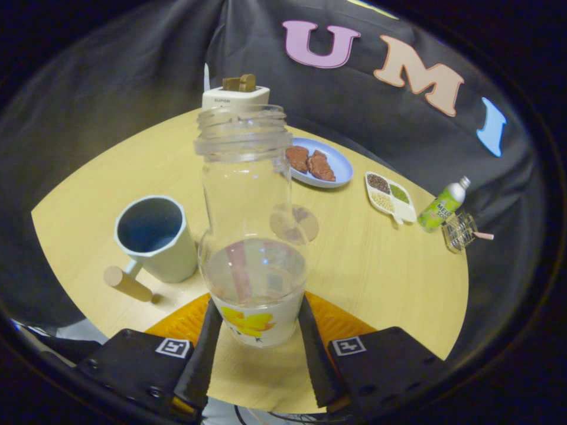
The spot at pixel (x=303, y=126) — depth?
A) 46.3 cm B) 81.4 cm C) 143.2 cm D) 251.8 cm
B
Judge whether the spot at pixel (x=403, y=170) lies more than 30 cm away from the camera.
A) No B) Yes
B
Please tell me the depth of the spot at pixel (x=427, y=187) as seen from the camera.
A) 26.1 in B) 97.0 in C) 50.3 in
A
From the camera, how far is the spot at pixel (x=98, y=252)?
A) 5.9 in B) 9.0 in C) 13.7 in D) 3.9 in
B
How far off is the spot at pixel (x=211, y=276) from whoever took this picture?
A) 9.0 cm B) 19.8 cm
A
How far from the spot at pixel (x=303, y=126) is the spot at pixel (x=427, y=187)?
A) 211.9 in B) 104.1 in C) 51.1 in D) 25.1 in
D
